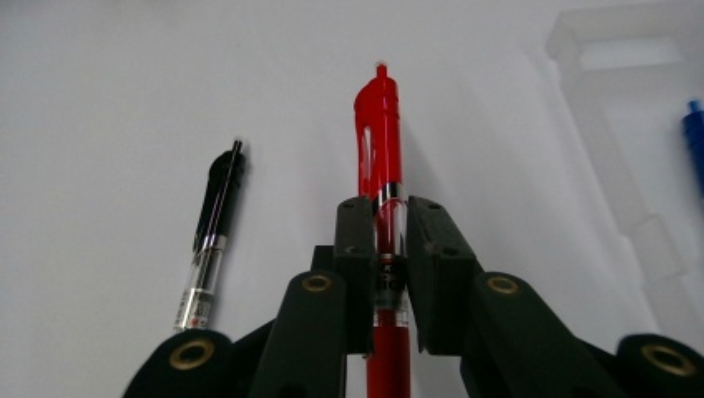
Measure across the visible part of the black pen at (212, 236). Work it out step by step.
Actual size: about 1.3 cm
Opposite edges: (196, 233), (225, 240)
Size in pixels = sqrt((225 - 196)^2 + (240 - 233)^2) = 30 px
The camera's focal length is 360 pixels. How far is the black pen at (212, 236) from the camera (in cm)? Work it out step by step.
Depth = focal length * actual size / size in pixels = 360 * 1.3 / 30 = 15.6 cm
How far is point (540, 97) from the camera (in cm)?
18.7
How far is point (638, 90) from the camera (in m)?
0.18
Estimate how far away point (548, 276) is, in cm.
14.7
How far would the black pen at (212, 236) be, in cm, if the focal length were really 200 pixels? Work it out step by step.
Depth = focal length * actual size / size in pixels = 200 * 1.3 / 30 = 8.7 cm
